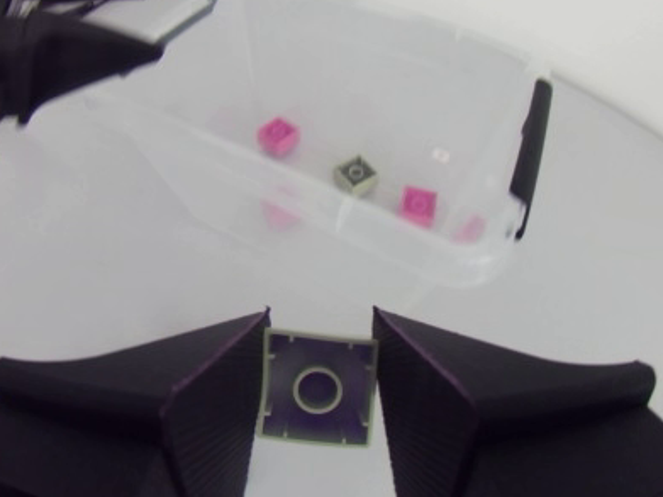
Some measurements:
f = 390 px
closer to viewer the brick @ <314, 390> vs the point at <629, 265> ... brick @ <314, 390>
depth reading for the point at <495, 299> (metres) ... 0.321
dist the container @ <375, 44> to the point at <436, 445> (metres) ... 0.290
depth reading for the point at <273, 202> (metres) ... 0.174
